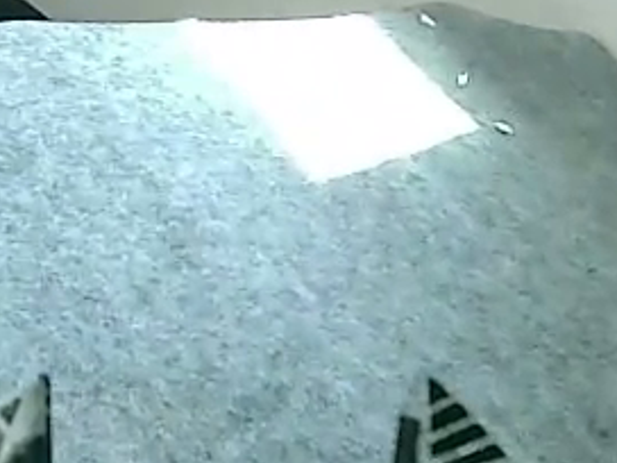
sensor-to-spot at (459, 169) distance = 45.4 cm
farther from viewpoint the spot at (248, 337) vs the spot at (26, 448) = the spot at (248, 337)
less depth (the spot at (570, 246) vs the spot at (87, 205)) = the spot at (87, 205)
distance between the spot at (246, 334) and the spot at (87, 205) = 7.3 cm
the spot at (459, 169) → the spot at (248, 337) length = 17.0 cm
